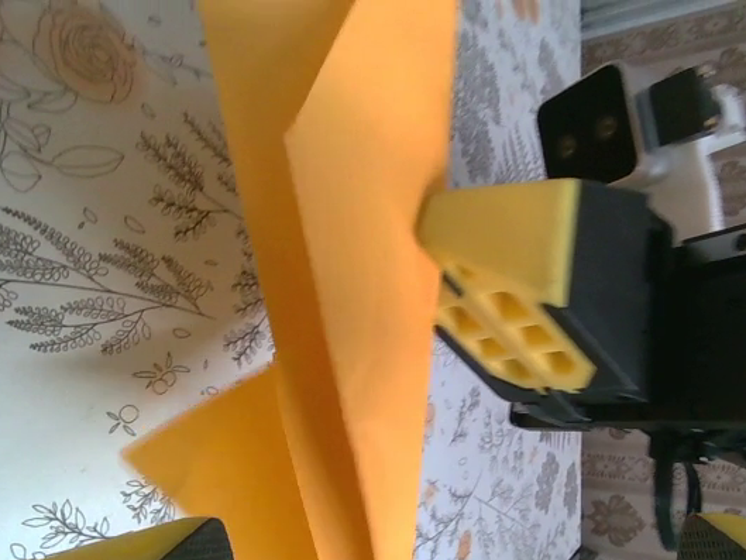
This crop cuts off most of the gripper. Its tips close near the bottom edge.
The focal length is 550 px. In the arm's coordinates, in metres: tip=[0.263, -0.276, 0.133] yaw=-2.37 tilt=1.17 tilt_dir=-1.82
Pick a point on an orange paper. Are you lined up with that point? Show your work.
Orange paper: pixel (302, 457)
Spot straight below the gripper: (60, 480)
Gap right in the image ≈ 0.003 m
Gap up in the image ≈ 0.011 m
Image right, in the arm's axes = (cos(yaw), sin(yaw)) = (cos(-2.37), sin(-2.37)) = (-0.717, -0.697)
Image up, in the arm's axes = (-sin(yaw), cos(yaw)) = (0.697, -0.717)
Move = gap right * image right + gap up * image up = 0.003 * (-0.717, -0.697) + 0.011 * (0.697, -0.717) = (0.006, -0.010) m
Goal = tip + move = (0.263, -0.276) + (0.006, -0.010) = (0.269, -0.286) m
Length of the move = sqrt(0.006^2 + (-0.010)^2) = 0.012 m
Lined up (within 0.02 m)? 0.012 < 0.02, so yes
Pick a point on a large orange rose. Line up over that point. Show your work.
Large orange rose: pixel (79, 41)
Spot straight below the gripper: (60, 480)
Gap right in the image ≈ 0.001 m
Gap up in the image ≈ 0.123 m
Image right, in the arm's axes = (cos(yaw), sin(yaw)) = (cos(-2.37), sin(-2.37)) = (-0.717, -0.697)
Image up, in the arm's axes = (-sin(yaw), cos(yaw)) = (0.697, -0.717)
Move = gap right * image right + gap up * image up = 0.001 * (-0.717, -0.697) + 0.123 * (0.697, -0.717) = (0.085, -0.089) m
Goal = tip + move = (0.263, -0.276) + (0.085, -0.089) = (0.348, -0.365) m
Length of the move = sqrt(0.085^2 + (-0.089)^2) = 0.123 m
Lined up already (within 0.02 m)? 0.123 >= 0.02, so no
